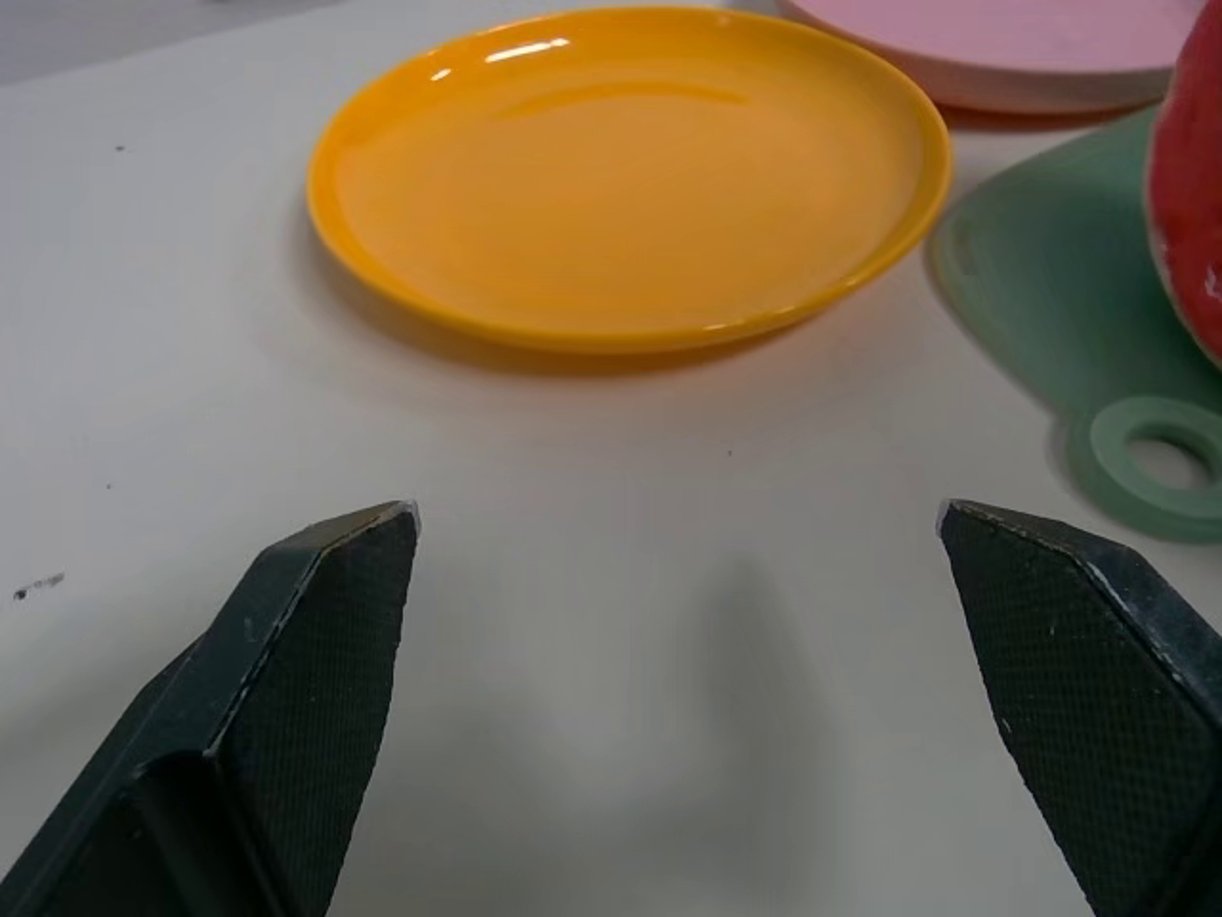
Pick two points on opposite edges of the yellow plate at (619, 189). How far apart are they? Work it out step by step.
Real size ≈ 19.1 cm
Opposite edges: (312, 222), (949, 155)
Apparent size = √((949 − 312)² + (222 − 155)²) = 641 px
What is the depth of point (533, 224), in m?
0.24
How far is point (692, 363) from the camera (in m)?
0.20
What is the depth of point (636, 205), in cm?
24.3
